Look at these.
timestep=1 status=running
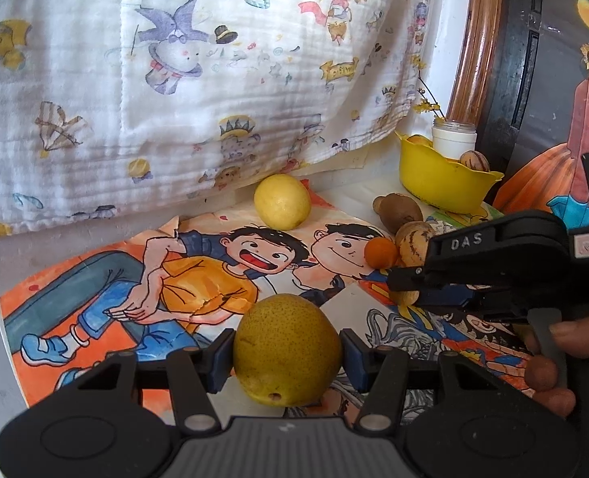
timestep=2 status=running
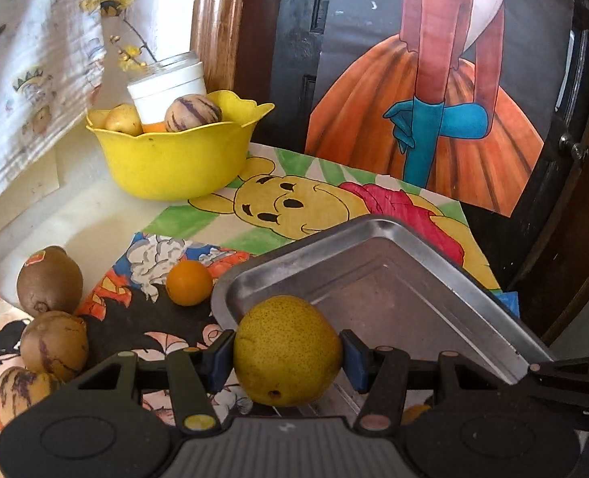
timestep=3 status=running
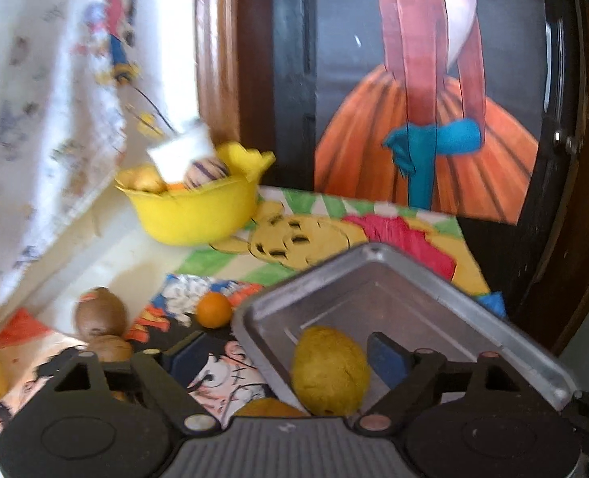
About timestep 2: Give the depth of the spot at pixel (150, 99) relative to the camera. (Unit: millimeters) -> 249
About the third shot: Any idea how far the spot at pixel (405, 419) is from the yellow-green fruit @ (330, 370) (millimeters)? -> 125
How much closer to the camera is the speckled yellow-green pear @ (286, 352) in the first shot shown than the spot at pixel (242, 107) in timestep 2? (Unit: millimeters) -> 257
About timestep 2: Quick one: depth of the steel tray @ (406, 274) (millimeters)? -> 256
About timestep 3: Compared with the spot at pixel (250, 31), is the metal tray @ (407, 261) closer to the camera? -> yes
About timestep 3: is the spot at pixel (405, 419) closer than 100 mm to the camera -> yes
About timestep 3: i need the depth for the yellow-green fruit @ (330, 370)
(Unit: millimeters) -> 176
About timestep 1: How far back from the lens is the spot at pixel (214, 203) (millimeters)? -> 298
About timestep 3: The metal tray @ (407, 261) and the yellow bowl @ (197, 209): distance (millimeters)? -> 244
